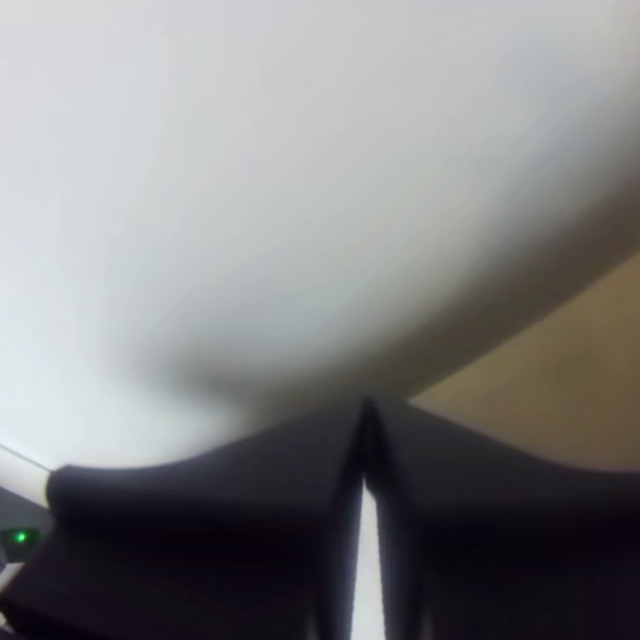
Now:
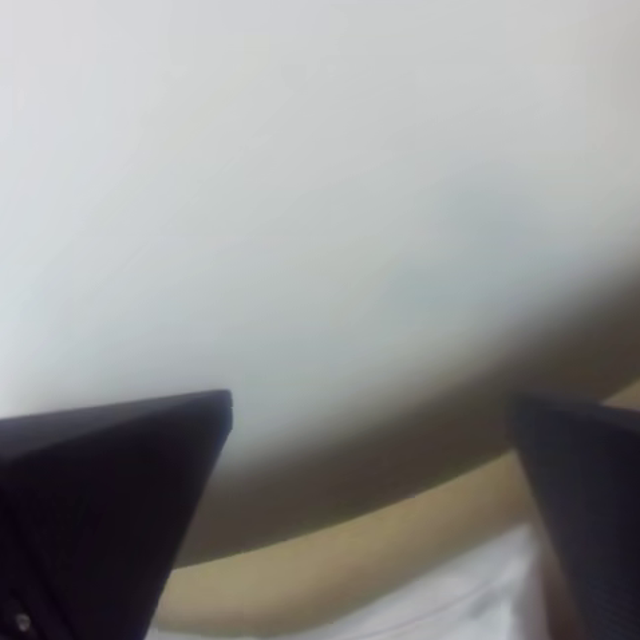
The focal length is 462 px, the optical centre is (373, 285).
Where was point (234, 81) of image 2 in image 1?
[244, 31]
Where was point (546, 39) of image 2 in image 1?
out of view
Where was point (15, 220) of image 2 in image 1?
[77, 199]
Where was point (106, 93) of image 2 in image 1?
[132, 70]
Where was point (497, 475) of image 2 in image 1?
[535, 340]
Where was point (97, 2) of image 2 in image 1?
out of view
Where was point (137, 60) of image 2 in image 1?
[152, 36]
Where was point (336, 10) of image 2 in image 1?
out of view
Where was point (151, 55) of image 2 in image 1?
[164, 28]
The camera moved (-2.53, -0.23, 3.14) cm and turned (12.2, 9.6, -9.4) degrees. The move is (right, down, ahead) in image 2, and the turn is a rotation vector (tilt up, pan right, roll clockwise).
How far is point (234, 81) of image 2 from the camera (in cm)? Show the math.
Same point in image 1: (244, 31)
Lens distortion: too large to triangulate
Depth by eye ≈ 27.8 cm
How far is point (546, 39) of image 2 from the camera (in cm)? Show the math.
Same point in image 1: out of view, so can't triangulate
Depth by eye ≈ 27.2 cm
